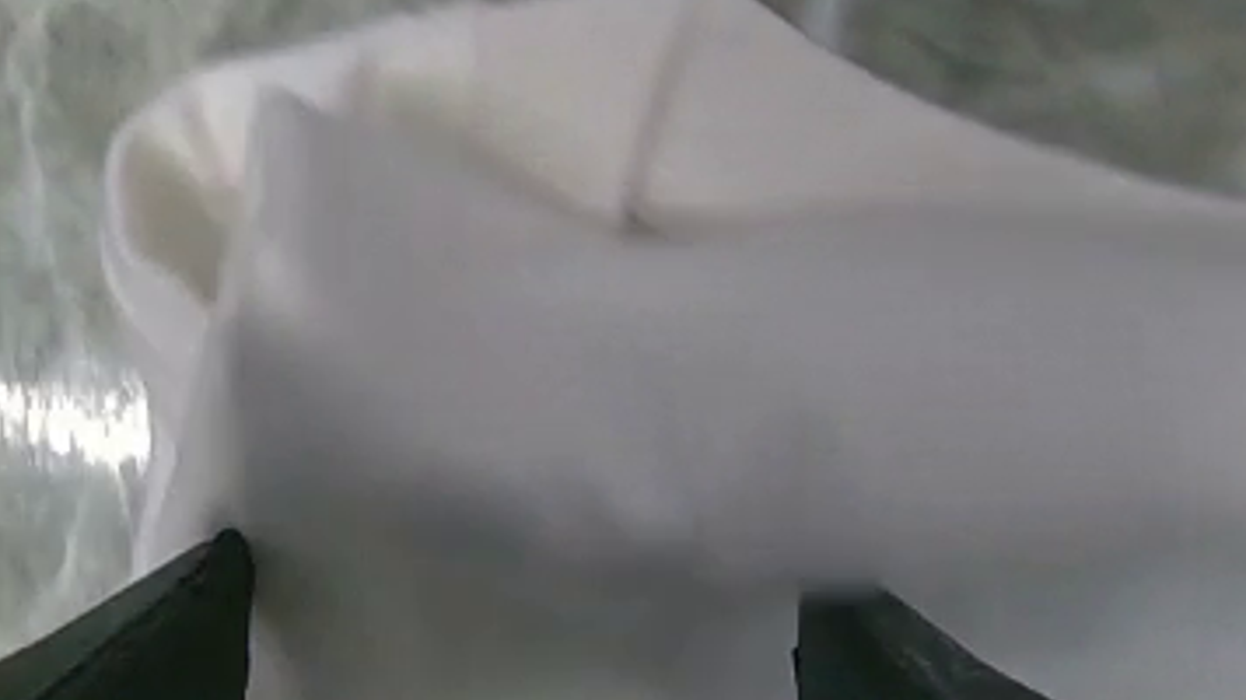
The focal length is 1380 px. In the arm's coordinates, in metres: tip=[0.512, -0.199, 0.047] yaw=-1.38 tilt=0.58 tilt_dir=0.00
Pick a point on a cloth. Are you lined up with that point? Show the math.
Cloth: at (575, 323)
Where the gripper would land: (517, 557)
Gap right in the image ~ 0.007 m
Gap up in the image ~ 0.026 m
Image right, in the arm's axes = (cos(yaw), sin(yaw)) = (cos(-1.38), sin(-1.38)) = (0.190, -0.982)
Image up, in the arm's axes = (-sin(yaw), cos(yaw)) = (0.982, 0.190)
Move = gap right * image right + gap up * image up = 0.007 * (0.190, -0.982) + 0.026 * (0.982, 0.190) = (0.027, -0.002) m
Target = tip + move = (0.512, -0.199) + (0.027, -0.002) = (0.539, -0.201) m
Distance to move = sqrt(0.027**2 + (-0.002)**2) = 0.027 m
Lined up (within 0.02 m)? 0.027 >= 0.02, so no
